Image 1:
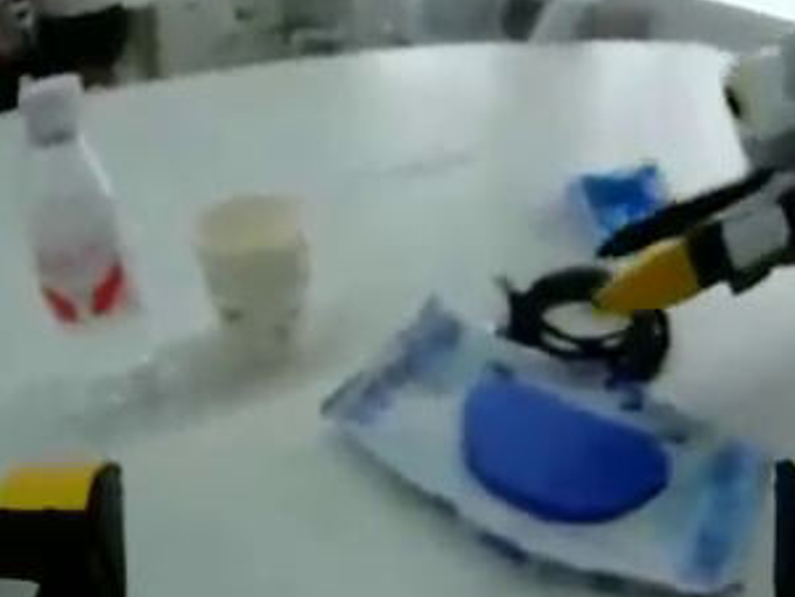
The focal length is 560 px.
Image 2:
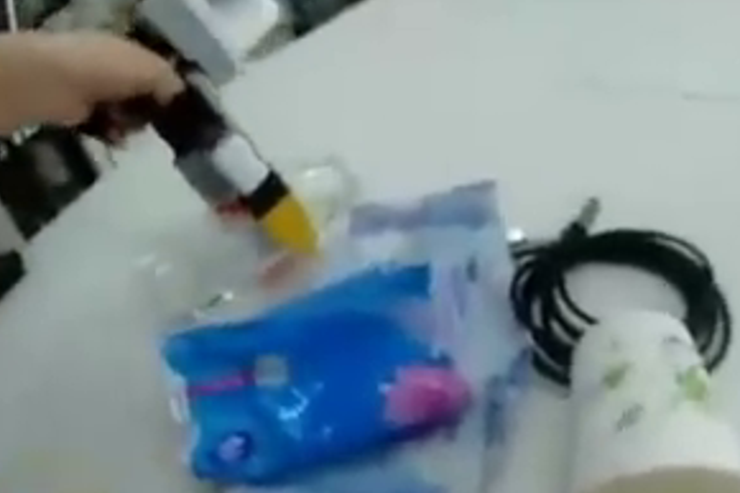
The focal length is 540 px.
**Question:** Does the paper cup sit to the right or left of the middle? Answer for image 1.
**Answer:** Left.

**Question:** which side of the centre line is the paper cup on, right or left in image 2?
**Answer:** Right.

